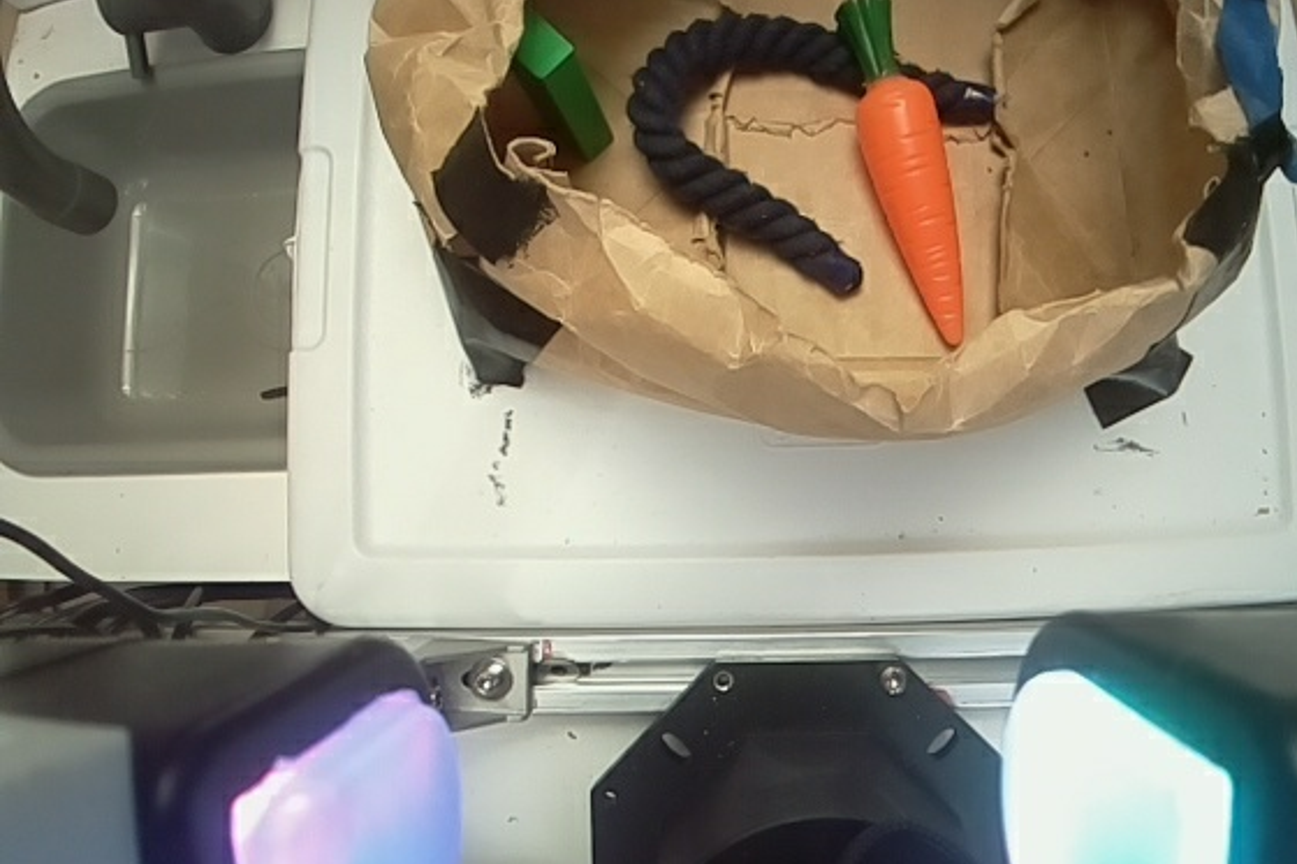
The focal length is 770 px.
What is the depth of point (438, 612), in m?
0.28
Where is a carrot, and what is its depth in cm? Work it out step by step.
Position in the image: (897, 126)
Edges: (871, 178), (945, 160)
Apparent size = sqrt((945 - 871)^2 + (178 - 160)^2) = 76 px
Physical size: about 2.5 cm
Distance from the camera = focal length * physical size / apparent size = 770 * 2.5 / 76 = 25.3 cm
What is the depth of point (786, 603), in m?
0.27
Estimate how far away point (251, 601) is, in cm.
29.2
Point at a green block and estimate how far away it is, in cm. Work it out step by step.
Position in the image: (547, 68)
Edges: (533, 102), (583, 68)
Apparent size = sqrt((583 - 533)^2 + (102 - 68)^2) = 60 px
Physical size: about 1.9 cm
Distance from the camera = focal length * physical size / apparent size = 770 * 1.9 / 60 = 24.4 cm
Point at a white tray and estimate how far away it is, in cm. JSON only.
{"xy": [559, 503], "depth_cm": 28.1}
